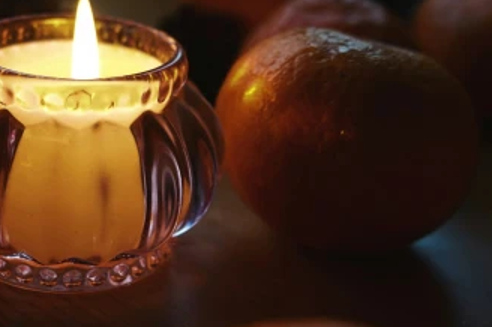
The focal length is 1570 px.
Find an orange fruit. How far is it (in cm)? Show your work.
Position in the image: (345, 140)
Edge pixels: (216, 101), (471, 179)
Size in the image = √((471 - 216)² + (179 - 101)²) = 267 px
Actual size ≈ 7.2 cm
Distance = focal length × actual size / size in the image = 1570 × 7.2 / 267 = 42.3 cm
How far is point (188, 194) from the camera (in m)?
0.410
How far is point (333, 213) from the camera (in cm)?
41.9
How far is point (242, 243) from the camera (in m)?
0.444
